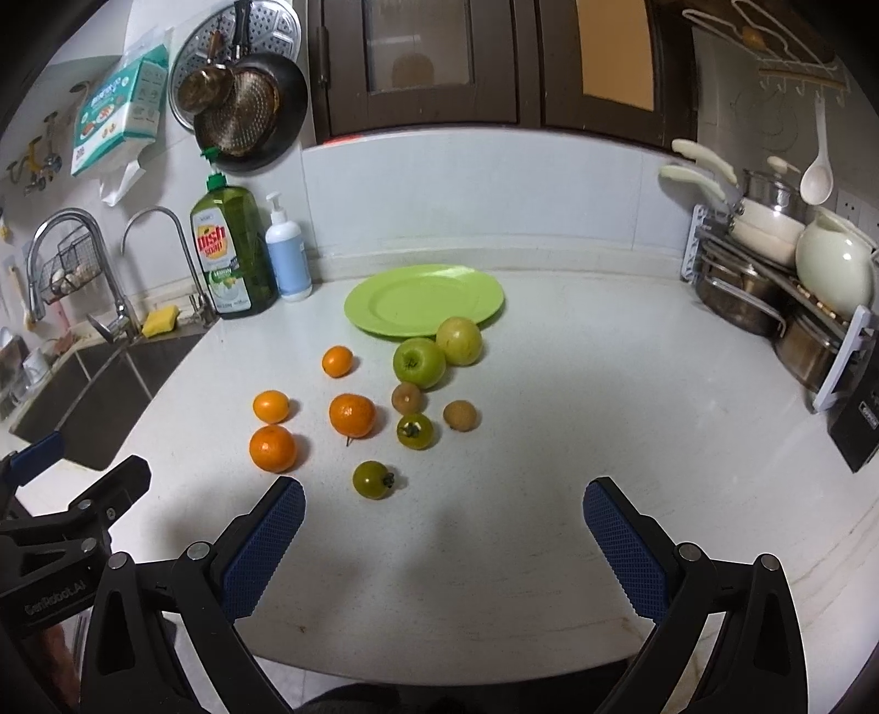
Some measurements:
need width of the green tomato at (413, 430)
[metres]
0.030 m
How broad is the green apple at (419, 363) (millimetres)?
About 50 mm.
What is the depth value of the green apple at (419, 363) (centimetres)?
31.2 cm from the camera.
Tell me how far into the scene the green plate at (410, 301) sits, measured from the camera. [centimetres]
Roughly 48.4 cm.
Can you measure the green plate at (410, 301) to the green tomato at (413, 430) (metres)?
Approximately 0.269 m.
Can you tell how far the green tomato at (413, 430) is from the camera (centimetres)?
It's 26.3 cm away.
